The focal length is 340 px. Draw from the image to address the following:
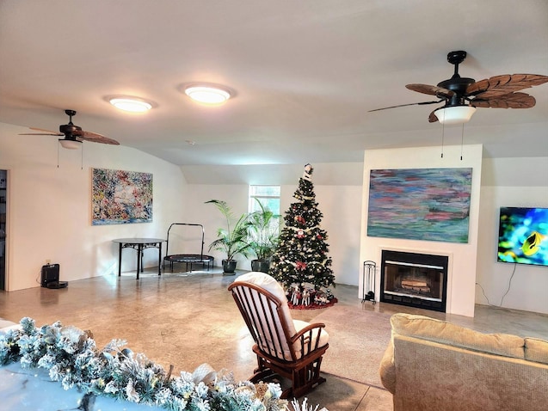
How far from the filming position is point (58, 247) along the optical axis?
6.09 metres

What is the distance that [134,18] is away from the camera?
2034mm

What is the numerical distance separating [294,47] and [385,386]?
7.54 ft

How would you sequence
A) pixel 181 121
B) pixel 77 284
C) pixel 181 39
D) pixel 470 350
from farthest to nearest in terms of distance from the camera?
pixel 77 284 > pixel 181 121 > pixel 181 39 > pixel 470 350

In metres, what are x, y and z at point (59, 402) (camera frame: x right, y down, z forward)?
(-0.60, 0.55, 0.96)

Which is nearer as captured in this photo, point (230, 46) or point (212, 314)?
point (230, 46)

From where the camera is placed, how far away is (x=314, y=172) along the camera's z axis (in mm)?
6905

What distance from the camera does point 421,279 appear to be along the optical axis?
18.0 ft

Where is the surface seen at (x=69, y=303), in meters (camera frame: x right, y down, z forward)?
(-3.01, 1.43, 5.00)

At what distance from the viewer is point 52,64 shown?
2.82 metres

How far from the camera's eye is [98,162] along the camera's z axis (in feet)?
21.9

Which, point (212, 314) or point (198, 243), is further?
point (198, 243)

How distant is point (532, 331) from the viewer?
14.6ft

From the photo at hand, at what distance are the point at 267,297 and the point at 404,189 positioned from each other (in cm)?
377

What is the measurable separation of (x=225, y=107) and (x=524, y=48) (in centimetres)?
279

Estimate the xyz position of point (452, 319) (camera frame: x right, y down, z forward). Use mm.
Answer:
(2557, 1628, 4860)

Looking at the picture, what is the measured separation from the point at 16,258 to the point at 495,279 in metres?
7.75

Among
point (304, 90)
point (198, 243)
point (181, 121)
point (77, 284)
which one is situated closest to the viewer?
point (304, 90)

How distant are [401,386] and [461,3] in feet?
7.05

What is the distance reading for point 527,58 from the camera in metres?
2.41

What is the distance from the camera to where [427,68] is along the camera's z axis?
8.63ft

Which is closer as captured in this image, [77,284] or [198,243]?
[77,284]

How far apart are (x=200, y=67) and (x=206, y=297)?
13.0ft
